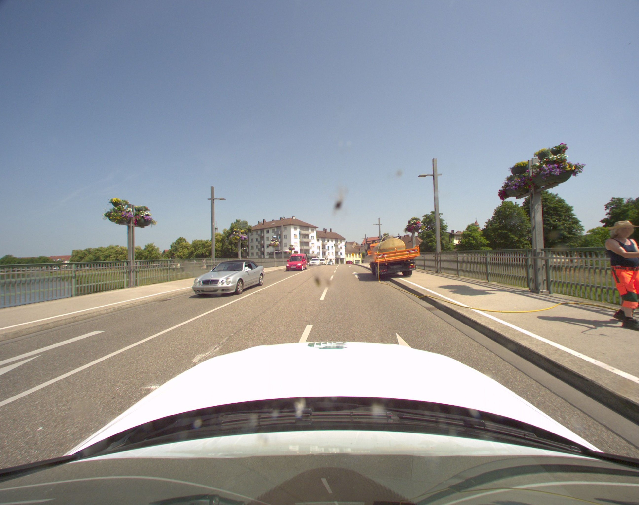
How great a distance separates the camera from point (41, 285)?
26.6ft

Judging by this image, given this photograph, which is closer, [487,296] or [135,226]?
[487,296]

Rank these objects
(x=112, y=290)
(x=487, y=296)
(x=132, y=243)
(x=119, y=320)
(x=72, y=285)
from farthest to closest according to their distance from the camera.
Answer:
(x=132, y=243), (x=112, y=290), (x=72, y=285), (x=487, y=296), (x=119, y=320)

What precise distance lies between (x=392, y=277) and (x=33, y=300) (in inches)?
560

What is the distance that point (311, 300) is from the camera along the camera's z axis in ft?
24.9

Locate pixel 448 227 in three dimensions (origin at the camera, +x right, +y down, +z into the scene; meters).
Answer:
(29.62, -5.47, 57.01)

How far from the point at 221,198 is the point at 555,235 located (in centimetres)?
6992

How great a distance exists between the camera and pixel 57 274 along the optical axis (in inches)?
338

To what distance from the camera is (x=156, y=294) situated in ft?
30.8

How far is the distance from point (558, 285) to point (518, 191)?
9.94ft

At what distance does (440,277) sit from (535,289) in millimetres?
4828

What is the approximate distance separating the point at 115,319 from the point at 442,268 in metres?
14.7

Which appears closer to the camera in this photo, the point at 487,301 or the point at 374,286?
the point at 487,301

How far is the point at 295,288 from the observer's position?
34.4 feet

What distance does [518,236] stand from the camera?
54.4m

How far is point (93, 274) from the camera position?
9.81 m

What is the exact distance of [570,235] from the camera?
51.8m

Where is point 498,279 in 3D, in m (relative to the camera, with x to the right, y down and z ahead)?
(6.58, 1.05, 9.04)

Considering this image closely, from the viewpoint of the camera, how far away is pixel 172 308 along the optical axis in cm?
732

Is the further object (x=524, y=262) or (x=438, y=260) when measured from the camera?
(x=438, y=260)

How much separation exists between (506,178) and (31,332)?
44.4 ft

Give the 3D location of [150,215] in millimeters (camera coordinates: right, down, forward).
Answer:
(-8935, -1807, 12295)

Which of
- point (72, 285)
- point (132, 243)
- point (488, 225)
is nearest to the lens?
point (72, 285)
